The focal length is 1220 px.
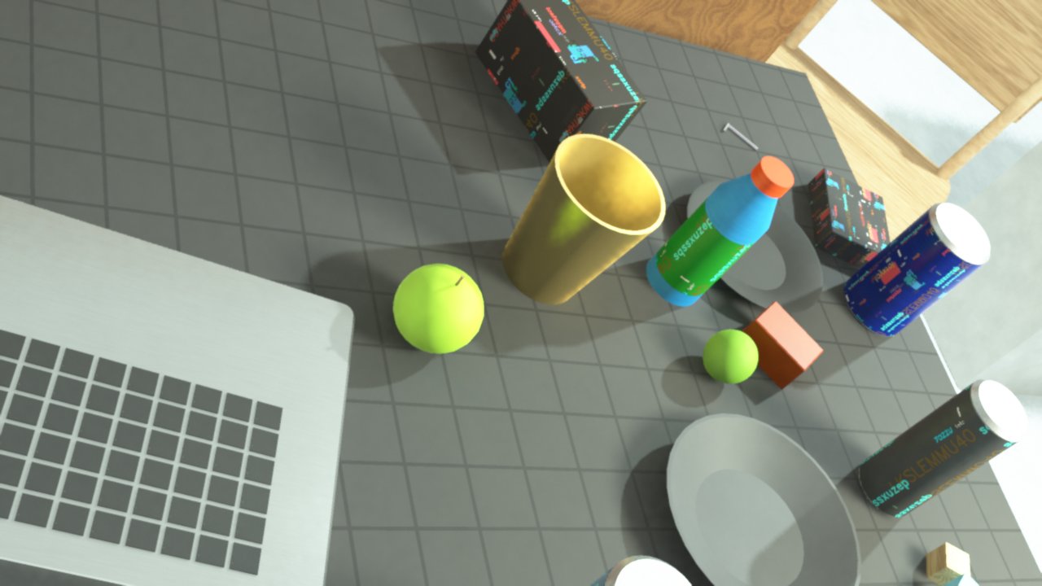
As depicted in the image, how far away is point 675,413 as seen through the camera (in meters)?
0.93

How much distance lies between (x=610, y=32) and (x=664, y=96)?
8.5cm

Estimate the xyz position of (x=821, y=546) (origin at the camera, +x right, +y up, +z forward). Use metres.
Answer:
(0.223, -0.188, 0.904)

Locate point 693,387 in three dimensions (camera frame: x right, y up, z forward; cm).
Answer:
(13.5, -7.3, 95.4)

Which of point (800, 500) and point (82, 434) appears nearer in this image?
point (82, 434)

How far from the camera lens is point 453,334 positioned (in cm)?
80.9

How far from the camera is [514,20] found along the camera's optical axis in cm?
102.5

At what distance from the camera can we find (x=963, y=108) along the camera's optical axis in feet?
11.83

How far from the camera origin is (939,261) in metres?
1.04

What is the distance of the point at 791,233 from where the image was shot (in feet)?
3.67

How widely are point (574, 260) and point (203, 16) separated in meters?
0.34

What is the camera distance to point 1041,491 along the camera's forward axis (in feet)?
8.78

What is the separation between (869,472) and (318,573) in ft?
1.57

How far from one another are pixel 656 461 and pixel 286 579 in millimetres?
311

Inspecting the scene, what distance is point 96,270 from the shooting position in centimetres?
73.8

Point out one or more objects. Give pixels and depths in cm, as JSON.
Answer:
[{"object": "cup", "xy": [568, 233], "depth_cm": 85.8}, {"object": "plate", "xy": [759, 507], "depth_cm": 90.5}]

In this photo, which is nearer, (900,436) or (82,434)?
(82,434)

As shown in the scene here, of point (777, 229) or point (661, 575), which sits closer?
point (661, 575)
